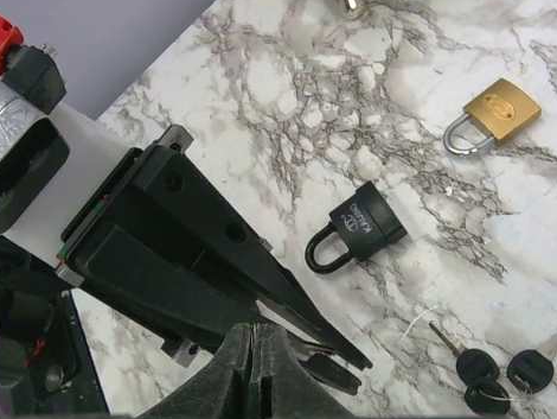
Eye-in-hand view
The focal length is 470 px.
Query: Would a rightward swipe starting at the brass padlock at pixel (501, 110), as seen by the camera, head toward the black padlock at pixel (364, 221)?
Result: no
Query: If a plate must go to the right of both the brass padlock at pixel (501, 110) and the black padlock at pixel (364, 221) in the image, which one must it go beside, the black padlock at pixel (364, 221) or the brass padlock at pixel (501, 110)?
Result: the brass padlock
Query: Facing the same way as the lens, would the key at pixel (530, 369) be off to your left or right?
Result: right
